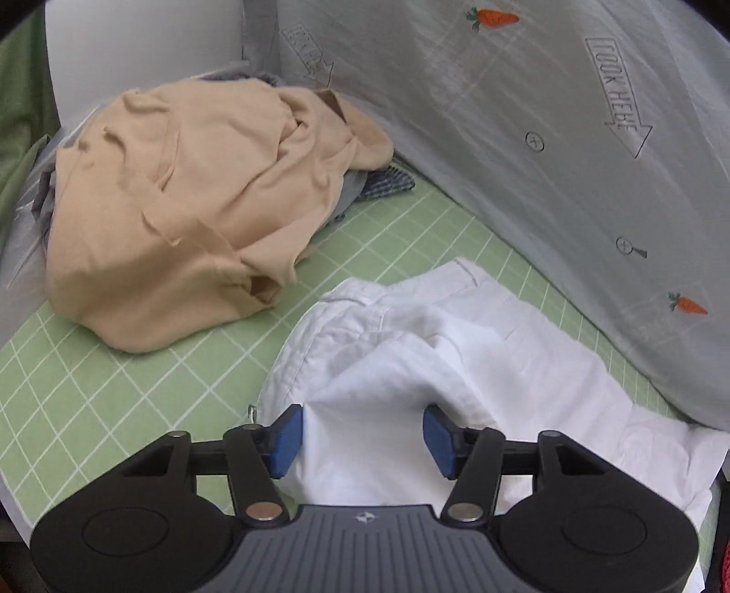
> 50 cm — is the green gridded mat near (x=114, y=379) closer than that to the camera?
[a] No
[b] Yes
b
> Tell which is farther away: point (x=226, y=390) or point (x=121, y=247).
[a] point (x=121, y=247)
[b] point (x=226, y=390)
b
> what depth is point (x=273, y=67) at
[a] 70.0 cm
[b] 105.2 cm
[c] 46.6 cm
c
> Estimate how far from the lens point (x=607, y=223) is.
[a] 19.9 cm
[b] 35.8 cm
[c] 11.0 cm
b
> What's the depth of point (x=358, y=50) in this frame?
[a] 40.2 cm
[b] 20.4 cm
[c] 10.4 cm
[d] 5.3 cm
a
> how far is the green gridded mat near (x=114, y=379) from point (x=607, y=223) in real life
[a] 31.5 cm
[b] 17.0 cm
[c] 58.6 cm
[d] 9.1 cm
c
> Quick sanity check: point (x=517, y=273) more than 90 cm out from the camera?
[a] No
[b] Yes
a
